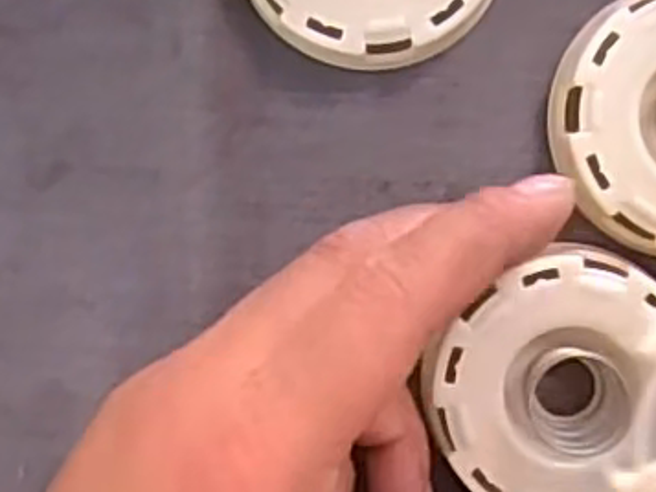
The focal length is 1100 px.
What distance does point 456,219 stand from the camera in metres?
0.223

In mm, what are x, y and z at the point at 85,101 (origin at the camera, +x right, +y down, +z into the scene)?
(-61, -36, 277)

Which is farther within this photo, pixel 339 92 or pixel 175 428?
pixel 339 92

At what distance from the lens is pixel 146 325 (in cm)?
27.6

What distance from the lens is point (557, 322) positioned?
0.256 m

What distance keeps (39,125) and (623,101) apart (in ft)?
0.471

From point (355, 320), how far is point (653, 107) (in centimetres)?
9.7

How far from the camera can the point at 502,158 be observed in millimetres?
274

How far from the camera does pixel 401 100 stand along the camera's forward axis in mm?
274

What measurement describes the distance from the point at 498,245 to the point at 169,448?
7.6cm

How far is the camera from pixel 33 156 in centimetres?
27.8

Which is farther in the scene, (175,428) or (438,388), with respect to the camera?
(438,388)

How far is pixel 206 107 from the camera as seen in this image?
0.885 ft

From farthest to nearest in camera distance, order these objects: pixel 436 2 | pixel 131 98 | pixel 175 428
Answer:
pixel 131 98 → pixel 436 2 → pixel 175 428

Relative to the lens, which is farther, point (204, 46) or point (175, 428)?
point (204, 46)

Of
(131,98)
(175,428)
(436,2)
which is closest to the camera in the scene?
(175,428)

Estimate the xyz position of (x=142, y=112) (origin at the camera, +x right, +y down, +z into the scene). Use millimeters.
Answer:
(-47, -34, 277)

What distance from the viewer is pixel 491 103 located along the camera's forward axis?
0.272m

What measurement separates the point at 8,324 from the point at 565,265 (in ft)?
0.455

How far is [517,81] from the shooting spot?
0.889 feet

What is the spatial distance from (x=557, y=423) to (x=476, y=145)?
0.230ft

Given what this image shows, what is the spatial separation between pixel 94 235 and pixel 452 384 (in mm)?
97

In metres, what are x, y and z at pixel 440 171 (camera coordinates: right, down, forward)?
(0.028, -0.019, 0.275)
